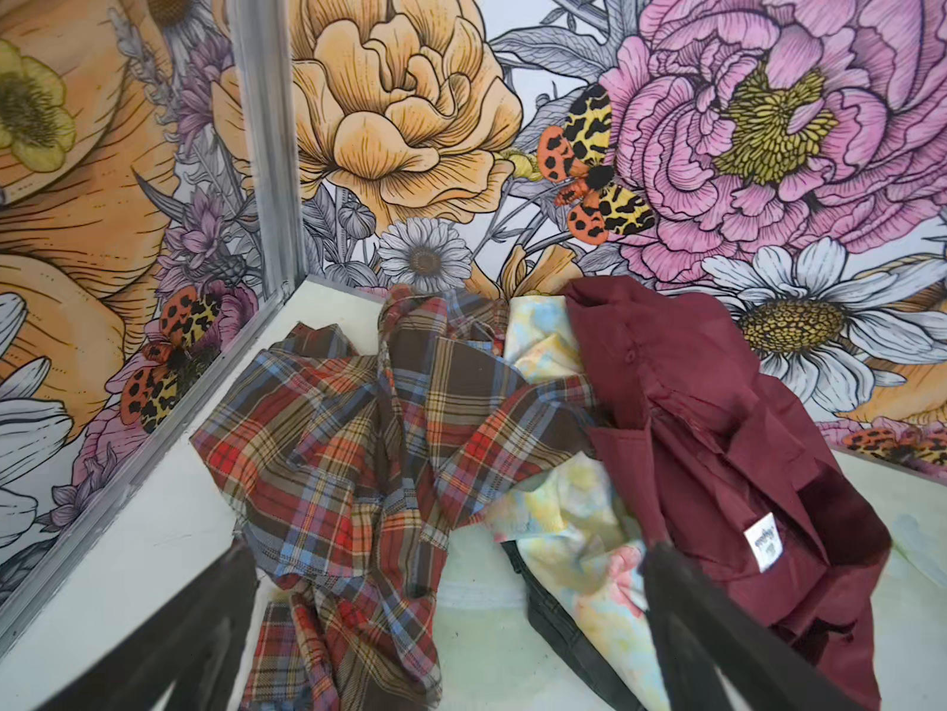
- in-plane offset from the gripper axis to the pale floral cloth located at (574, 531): right 8.7 centimeters and down 14.5 centimeters
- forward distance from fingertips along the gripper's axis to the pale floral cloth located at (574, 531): 12.9 centimeters
